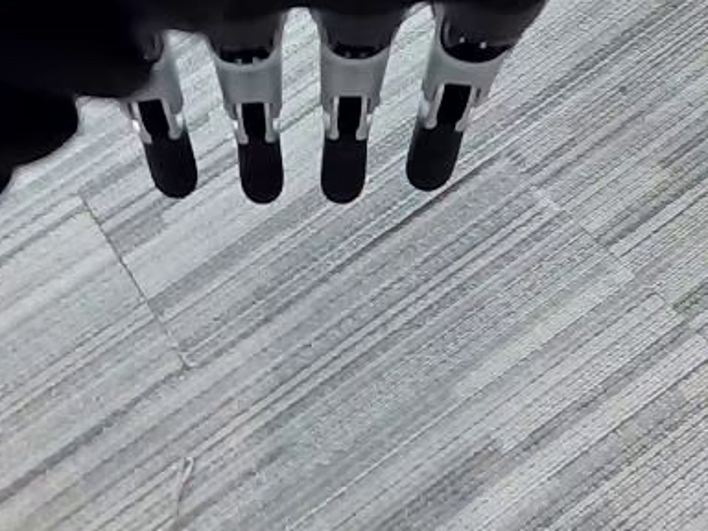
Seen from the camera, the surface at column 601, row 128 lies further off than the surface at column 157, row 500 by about 129 millimetres.
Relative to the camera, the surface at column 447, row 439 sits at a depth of 503 millimetres.
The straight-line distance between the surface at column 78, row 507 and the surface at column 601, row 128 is 631 millimetres.
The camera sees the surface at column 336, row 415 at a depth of 517 millimetres.
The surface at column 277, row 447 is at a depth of 508 millimetres.
